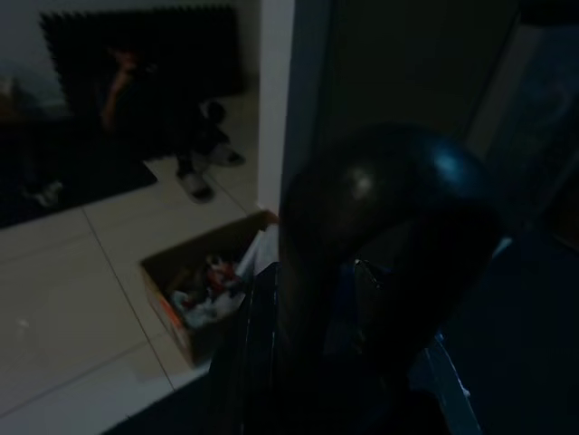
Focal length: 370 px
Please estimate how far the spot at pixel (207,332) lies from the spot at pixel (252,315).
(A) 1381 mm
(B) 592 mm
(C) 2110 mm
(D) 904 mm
(D)
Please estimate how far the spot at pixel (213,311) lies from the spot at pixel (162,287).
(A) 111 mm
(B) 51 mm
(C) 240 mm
(C)
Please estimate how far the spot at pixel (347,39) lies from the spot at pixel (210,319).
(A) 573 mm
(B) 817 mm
(B)
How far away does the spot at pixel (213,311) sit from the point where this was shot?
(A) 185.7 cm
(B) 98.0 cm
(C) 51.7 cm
(B)
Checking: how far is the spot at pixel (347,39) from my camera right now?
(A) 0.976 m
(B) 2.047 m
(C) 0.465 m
(A)
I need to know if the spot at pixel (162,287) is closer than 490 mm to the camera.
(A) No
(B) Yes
(A)
